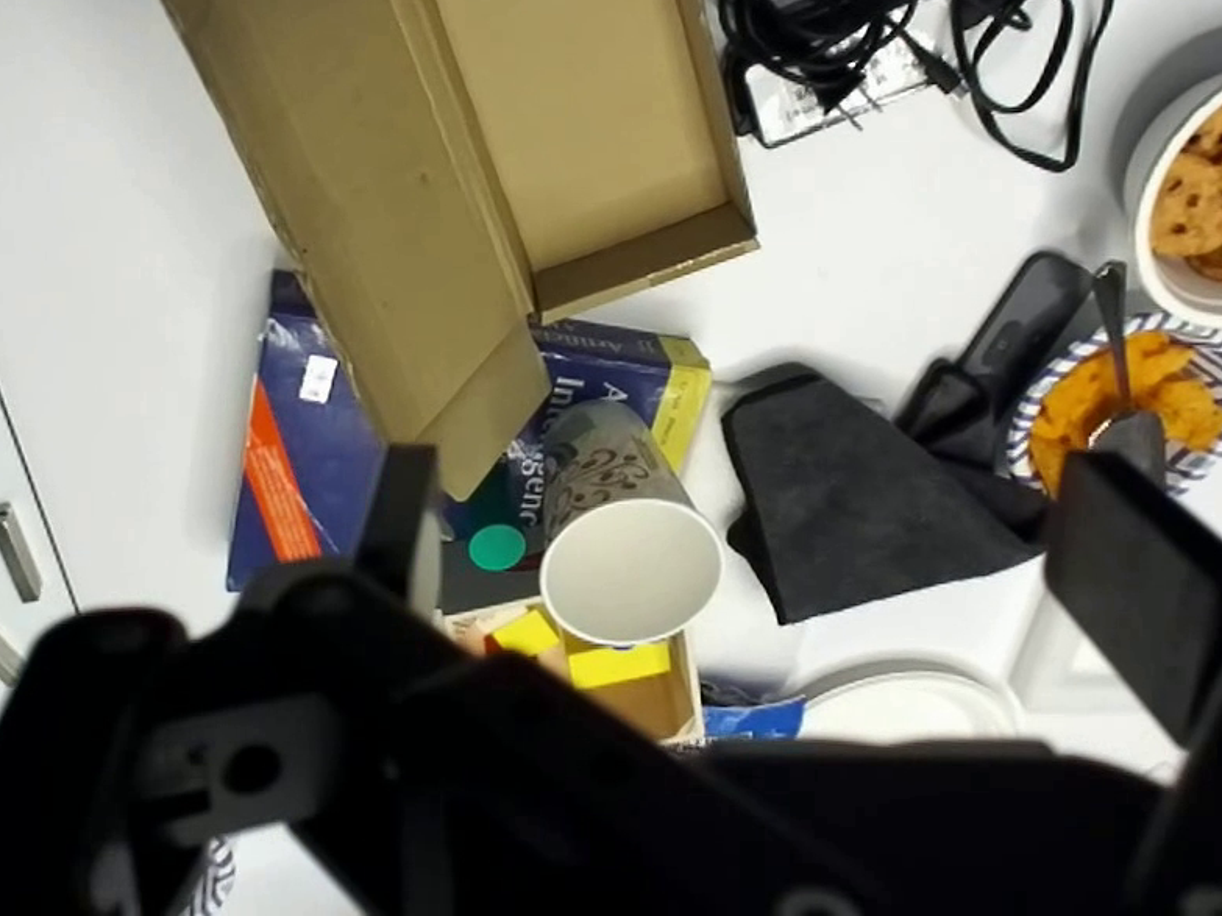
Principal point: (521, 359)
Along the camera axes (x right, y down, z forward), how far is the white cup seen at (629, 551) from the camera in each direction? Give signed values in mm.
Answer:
(51, 91, 538)
